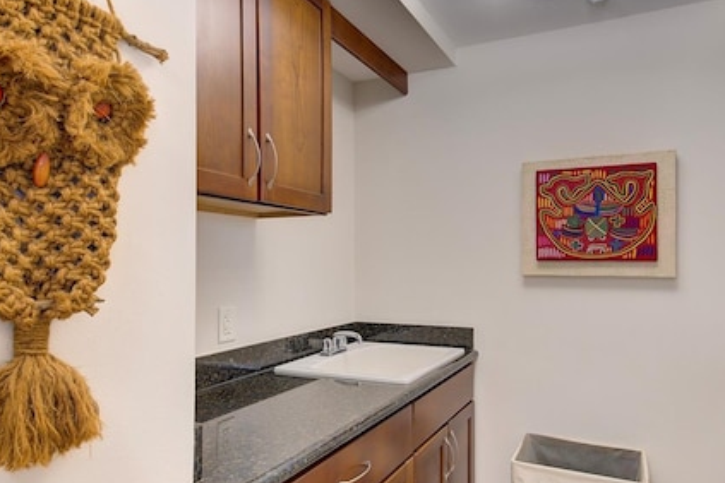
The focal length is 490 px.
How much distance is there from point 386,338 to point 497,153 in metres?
1.05

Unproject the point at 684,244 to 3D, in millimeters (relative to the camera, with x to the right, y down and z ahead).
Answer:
(1298, 10, 1815)

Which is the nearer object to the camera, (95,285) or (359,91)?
(95,285)

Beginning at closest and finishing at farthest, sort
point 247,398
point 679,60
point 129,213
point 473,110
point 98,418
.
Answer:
point 98,418, point 129,213, point 247,398, point 679,60, point 473,110

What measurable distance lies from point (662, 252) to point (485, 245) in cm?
73

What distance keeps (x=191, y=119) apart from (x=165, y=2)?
0.20m

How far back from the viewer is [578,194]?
1.98 m

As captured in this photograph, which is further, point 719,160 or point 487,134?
point 487,134

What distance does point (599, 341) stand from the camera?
1951 mm

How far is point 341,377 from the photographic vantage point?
1.70 meters

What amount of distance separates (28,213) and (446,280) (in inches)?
72.7

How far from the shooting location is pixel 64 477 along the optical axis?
717 millimetres

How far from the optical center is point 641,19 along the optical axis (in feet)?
6.29

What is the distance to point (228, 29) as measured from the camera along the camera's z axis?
53.8 inches

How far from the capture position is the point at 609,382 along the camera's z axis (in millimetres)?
1928

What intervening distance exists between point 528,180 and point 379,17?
0.92 m

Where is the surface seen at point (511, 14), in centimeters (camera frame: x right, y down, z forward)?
(63, -95, 198)

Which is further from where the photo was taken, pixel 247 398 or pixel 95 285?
pixel 247 398

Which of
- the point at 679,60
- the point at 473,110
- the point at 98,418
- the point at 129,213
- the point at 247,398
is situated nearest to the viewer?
the point at 98,418

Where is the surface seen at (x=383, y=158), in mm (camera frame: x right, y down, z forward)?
(117, -421, 2477)

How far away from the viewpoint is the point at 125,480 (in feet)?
2.62

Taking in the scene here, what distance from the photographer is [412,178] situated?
94.5 inches

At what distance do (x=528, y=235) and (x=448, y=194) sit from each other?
1.44ft
